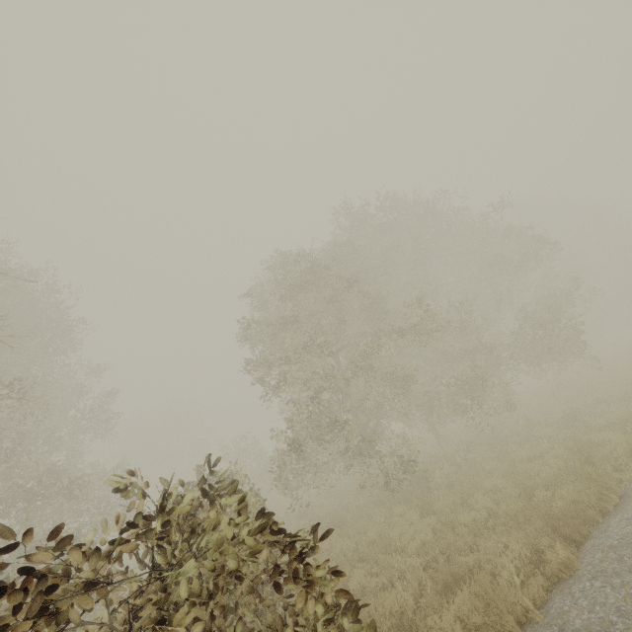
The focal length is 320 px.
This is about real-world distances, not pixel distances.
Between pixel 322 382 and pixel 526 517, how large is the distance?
7184 millimetres

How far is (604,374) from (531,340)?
5.85 meters

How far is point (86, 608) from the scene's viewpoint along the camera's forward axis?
2.38 meters

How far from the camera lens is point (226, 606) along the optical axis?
3.46 metres

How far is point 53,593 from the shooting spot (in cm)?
239

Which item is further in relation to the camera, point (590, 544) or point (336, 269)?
point (336, 269)

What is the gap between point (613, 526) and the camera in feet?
16.1

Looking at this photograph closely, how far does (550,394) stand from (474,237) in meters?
9.70

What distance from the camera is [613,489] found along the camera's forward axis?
19.5ft

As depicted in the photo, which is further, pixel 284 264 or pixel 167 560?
pixel 284 264

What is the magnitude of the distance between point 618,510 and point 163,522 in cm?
705

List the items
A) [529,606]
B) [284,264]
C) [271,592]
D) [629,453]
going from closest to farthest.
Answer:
1. [529,606]
2. [271,592]
3. [629,453]
4. [284,264]

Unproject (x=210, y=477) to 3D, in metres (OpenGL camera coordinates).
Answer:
(-3.44, -5.28, -10.33)

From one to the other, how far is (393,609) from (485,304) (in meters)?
21.5

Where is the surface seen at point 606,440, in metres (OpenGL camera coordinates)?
(7.60, -3.26, -8.26)

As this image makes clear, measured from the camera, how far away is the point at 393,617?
5.16 m

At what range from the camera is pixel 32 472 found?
547 inches

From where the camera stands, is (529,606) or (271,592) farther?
(271,592)

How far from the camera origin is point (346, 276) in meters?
15.4

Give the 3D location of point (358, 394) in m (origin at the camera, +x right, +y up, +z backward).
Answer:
(2.27, -4.14, -16.67)

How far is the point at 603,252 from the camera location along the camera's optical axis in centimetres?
3369

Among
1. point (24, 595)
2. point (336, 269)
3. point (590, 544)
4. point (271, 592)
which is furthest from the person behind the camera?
point (336, 269)
